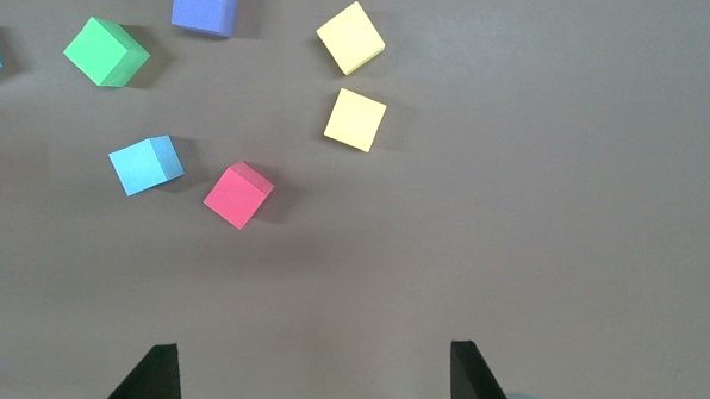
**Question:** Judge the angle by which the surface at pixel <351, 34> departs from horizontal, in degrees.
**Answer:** 2

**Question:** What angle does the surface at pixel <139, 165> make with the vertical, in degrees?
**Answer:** 88

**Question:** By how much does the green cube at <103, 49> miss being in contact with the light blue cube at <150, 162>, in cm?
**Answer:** 7.9

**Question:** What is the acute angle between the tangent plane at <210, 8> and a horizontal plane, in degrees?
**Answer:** 0

